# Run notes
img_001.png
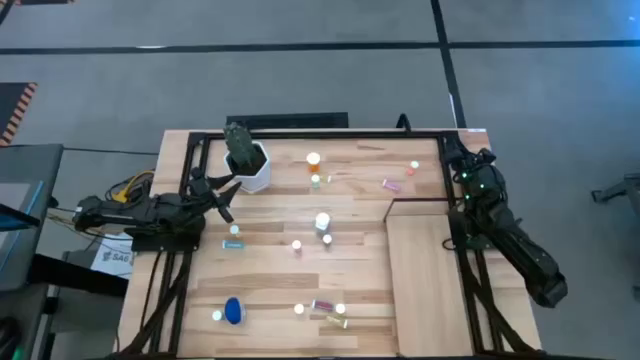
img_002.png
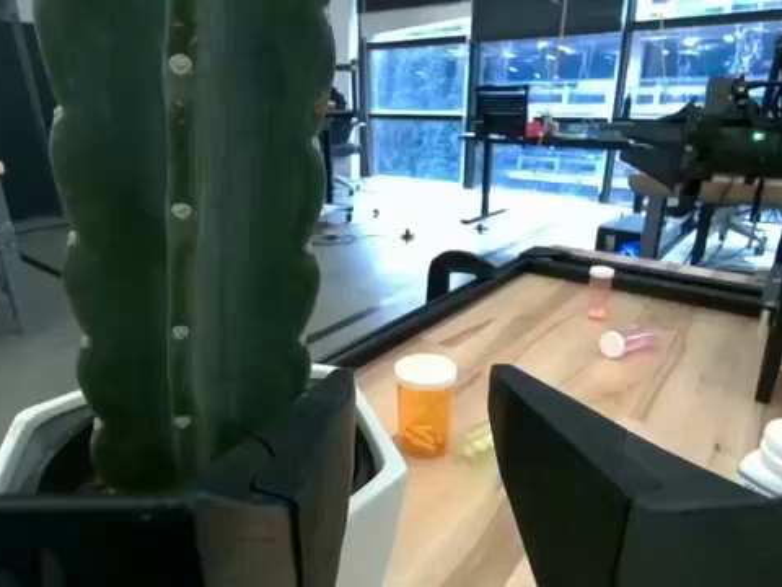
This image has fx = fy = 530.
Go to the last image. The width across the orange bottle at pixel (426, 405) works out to 1.5 in.
